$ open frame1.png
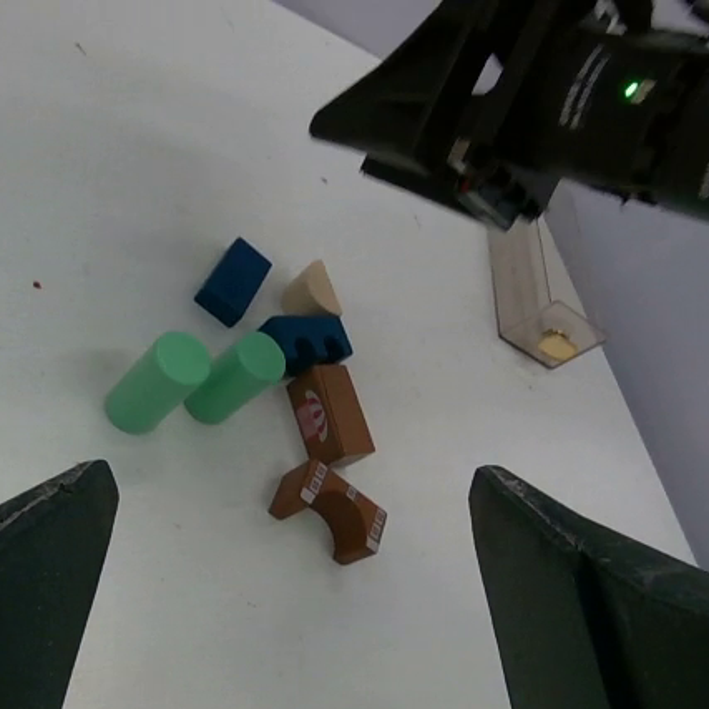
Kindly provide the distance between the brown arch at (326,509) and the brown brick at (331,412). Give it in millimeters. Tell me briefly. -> Estimated: 57 millimeters.
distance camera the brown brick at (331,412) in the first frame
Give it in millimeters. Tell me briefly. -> 391 millimeters from the camera.
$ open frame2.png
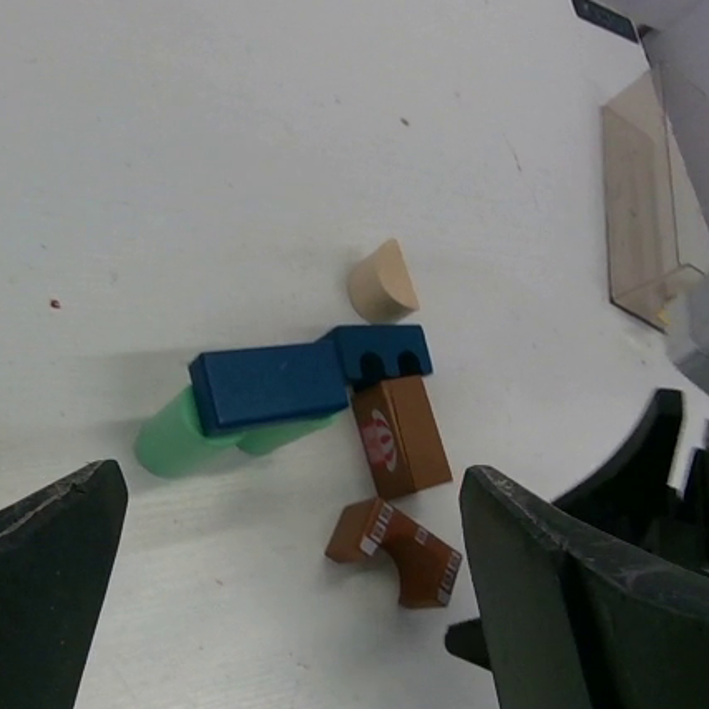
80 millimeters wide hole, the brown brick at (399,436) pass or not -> yes
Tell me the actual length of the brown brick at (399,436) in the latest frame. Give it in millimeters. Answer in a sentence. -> I'd put the brown brick at (399,436) in the latest frame at 59 millimeters.
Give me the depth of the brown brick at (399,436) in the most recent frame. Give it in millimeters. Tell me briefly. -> Roughly 335 millimeters.
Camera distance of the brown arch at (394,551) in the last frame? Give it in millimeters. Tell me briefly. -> 339 millimeters from the camera.
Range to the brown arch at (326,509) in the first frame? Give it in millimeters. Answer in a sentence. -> I'd say 384 millimeters.
